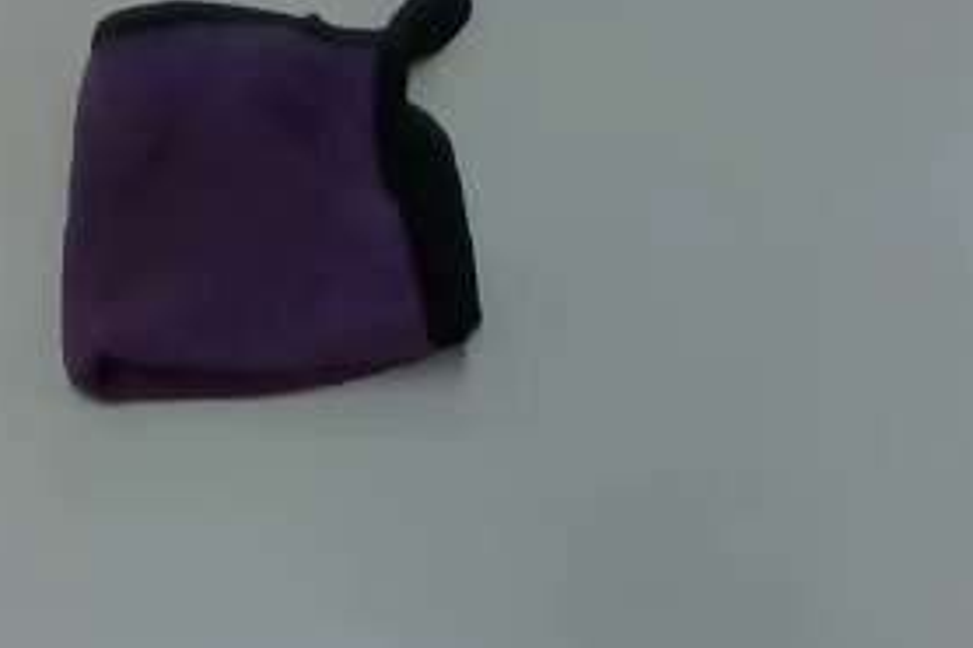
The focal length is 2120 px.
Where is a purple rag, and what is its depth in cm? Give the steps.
Position in the image: (267, 204)
Opposite edges: (71, 191), (456, 182)
Apparent size = √((456 − 71)² + (191 − 182)²) = 385 px
Real size ≈ 10.6 cm
Depth = focal length × real size / apparent size = 2120 × 10.6 / 385 = 58.4 cm
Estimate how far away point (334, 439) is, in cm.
55.7
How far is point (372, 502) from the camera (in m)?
0.547
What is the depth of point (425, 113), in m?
0.615
